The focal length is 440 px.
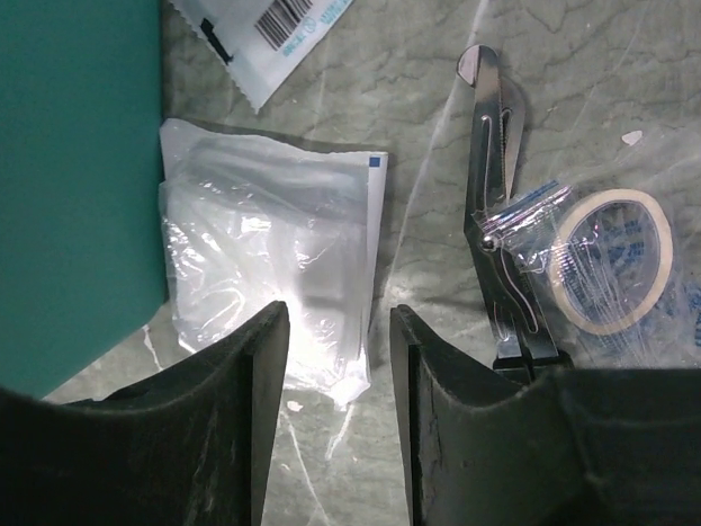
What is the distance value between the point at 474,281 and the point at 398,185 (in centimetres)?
4.1

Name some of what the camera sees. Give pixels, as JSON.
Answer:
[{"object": "clear plastic packet", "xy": [270, 263]}]

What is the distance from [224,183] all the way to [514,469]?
0.467 ft

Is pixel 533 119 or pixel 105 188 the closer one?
pixel 533 119

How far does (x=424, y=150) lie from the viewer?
0.14m

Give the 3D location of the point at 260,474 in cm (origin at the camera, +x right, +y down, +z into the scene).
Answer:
(-2.5, 5.8, 12.2)

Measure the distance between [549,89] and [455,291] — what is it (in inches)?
2.70

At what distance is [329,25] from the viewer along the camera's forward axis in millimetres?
129

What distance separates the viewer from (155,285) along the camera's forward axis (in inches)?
7.81

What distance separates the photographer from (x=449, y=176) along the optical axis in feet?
0.45

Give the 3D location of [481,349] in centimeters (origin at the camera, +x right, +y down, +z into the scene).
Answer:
(4.7, 3.1, 15.7)

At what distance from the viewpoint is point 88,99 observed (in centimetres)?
13.3

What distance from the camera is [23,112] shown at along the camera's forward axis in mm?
116

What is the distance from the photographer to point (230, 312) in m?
0.18

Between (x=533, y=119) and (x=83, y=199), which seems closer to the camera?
(x=533, y=119)

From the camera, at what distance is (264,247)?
0.16 metres

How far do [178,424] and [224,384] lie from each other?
0.89 inches

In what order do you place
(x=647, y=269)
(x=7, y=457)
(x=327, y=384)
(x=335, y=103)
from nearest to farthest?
(x=7, y=457), (x=647, y=269), (x=335, y=103), (x=327, y=384)
